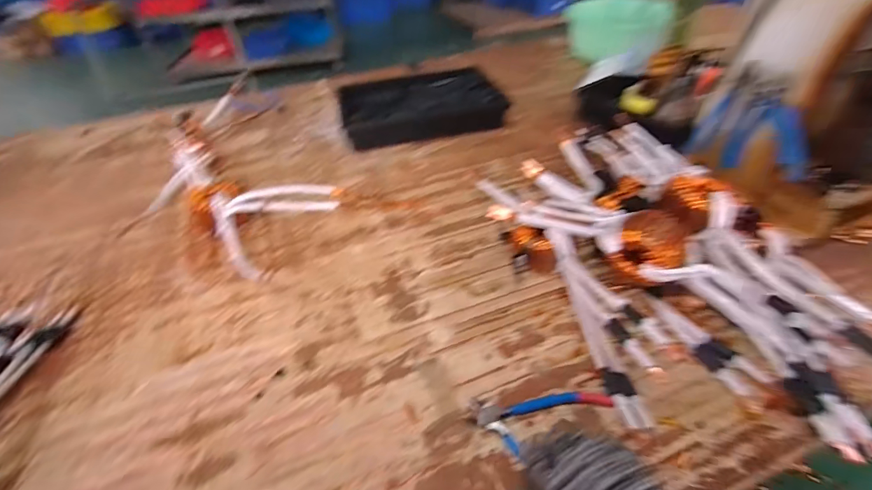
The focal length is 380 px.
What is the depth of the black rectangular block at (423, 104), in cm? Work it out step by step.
Edges: (341, 124), (507, 97)
True size ≈ 39.9 cm
Size in the image = √((507 − 341)² + (124 − 97)²) = 168 px
Depth = focal length × true size / size in the image = 380 × 39.9 / 168 = 90.2 cm
